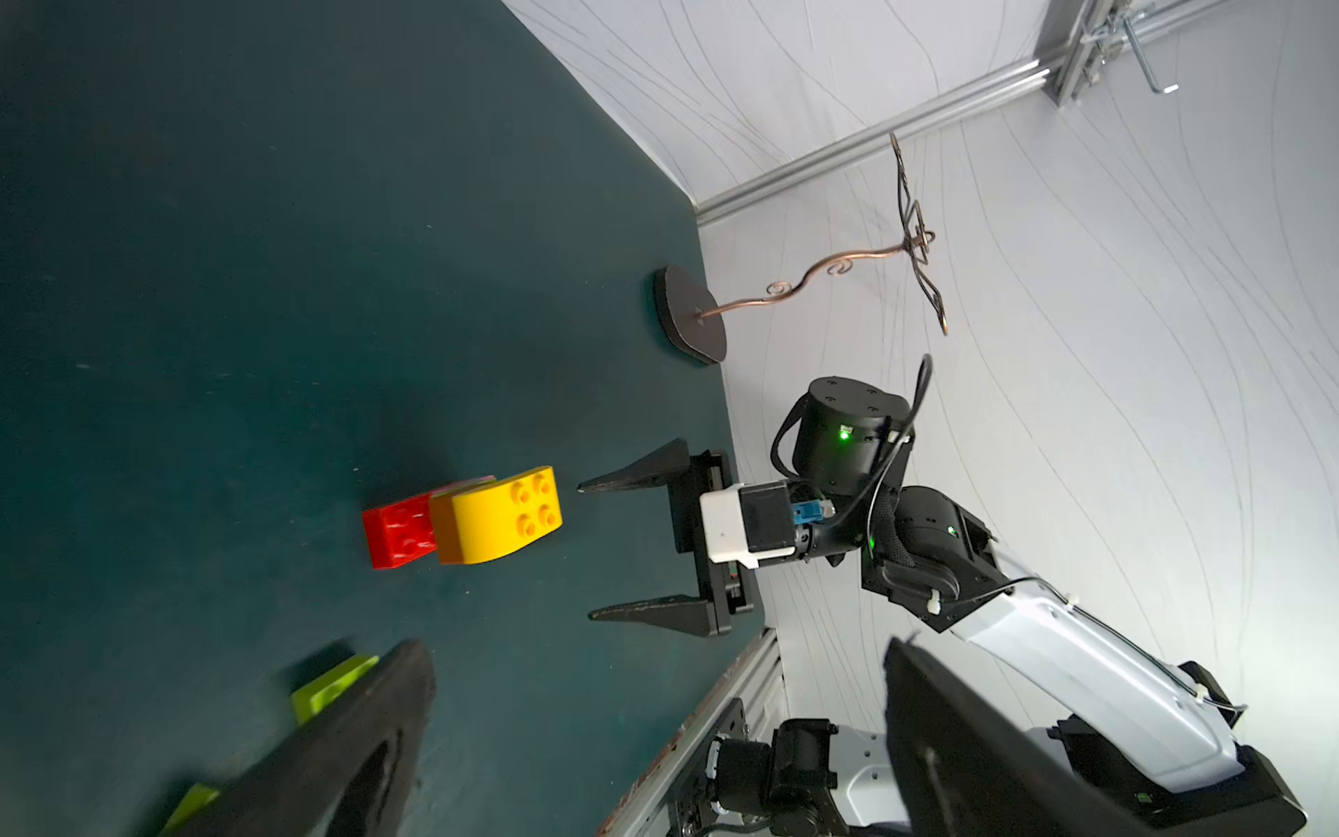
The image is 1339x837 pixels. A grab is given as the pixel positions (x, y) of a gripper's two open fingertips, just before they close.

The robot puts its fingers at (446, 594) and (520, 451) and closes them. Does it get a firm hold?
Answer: Yes

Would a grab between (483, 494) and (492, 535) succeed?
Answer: No

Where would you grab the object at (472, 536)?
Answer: [[476, 462], [499, 566]]

